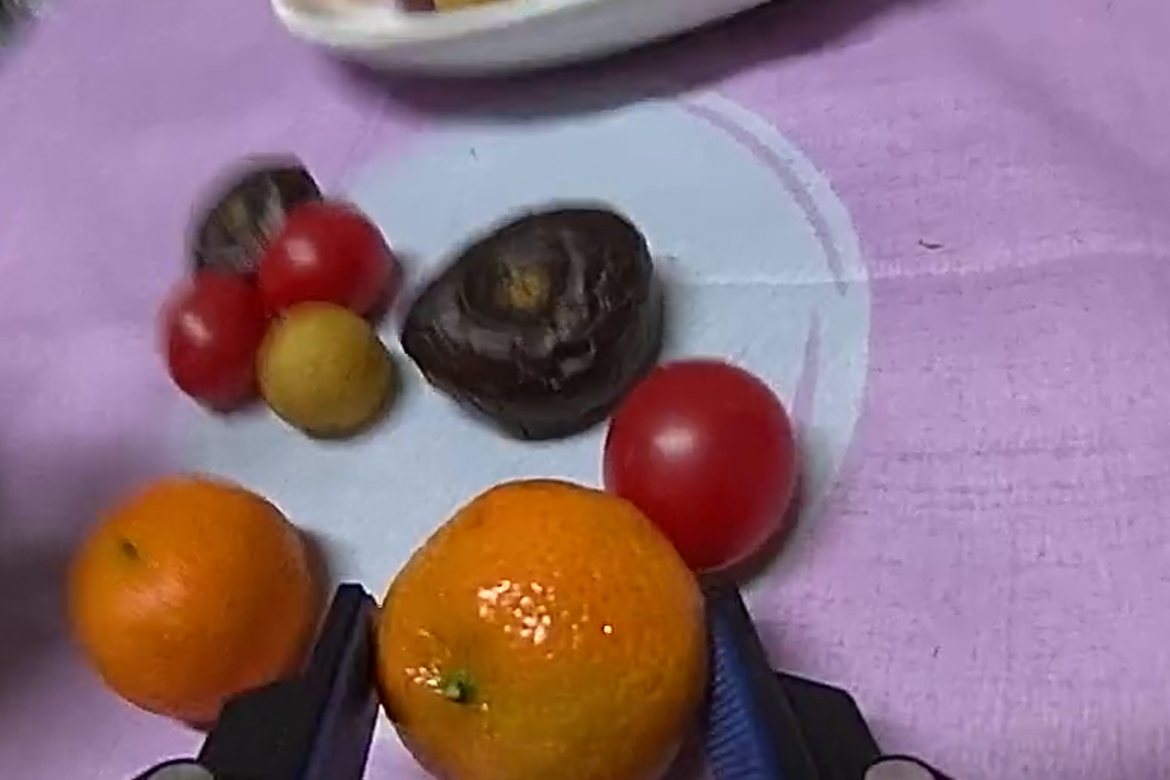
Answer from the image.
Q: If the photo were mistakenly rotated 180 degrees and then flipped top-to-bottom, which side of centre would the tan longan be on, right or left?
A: right
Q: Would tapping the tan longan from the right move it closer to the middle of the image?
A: no
